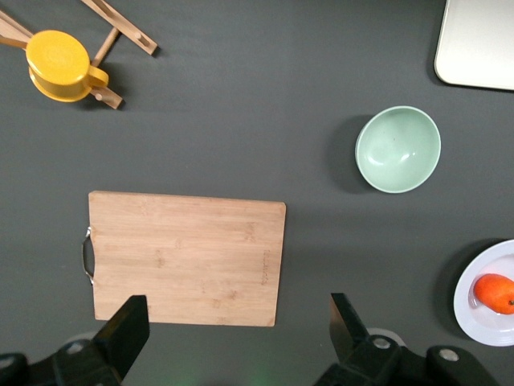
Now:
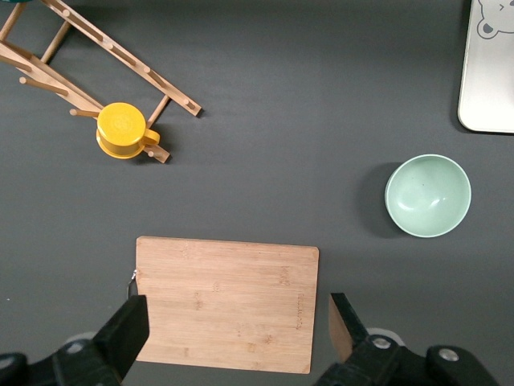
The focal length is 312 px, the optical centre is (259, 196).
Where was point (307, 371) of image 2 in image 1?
[272, 324]
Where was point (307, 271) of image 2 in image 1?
[273, 227]
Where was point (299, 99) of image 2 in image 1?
[268, 40]
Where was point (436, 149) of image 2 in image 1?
[410, 101]
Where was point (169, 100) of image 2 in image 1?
[119, 33]
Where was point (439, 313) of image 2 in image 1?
[400, 266]
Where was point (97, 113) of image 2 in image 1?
[26, 43]
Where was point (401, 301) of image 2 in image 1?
[365, 256]
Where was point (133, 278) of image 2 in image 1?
[88, 236]
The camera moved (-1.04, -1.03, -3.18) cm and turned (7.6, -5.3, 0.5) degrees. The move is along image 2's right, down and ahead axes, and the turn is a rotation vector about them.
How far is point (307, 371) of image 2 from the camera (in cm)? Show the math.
In image 1: (272, 324)
Lens distortion: small
Corrected for the turn = (272, 324) rotated by (-7.6, 5.3, -0.5) degrees = (304, 377)
Parallax in y = 377 − 371 = 6 px, too small to triangulate
Depth ≈ 57.4 cm
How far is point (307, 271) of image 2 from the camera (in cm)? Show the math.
In image 1: (273, 227)
Lens distortion: small
Corrected for the turn = (273, 227) rotated by (-7.6, 5.3, -0.5) degrees = (303, 270)
Parallax in x = 303 − 307 = -4 px, too small to triangulate
Depth ≈ 55.4 cm
